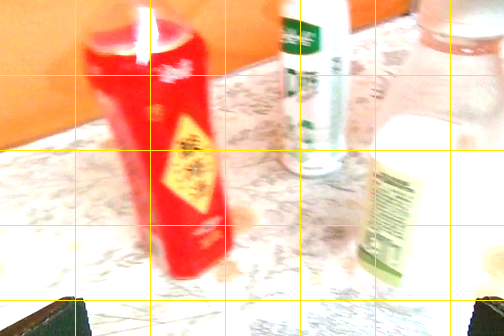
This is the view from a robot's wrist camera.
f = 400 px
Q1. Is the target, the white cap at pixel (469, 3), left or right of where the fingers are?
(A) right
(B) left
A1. A

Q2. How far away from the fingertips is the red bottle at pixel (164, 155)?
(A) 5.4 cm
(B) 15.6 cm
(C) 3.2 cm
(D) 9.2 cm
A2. B

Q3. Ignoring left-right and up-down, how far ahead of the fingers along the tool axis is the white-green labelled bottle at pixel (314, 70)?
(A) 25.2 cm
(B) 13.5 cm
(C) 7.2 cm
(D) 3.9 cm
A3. A

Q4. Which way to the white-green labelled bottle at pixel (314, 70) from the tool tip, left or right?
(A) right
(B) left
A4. A

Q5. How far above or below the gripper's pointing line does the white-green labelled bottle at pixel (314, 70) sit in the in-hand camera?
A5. up 1.0 cm

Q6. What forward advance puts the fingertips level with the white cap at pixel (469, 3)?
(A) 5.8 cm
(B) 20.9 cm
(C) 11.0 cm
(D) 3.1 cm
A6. C

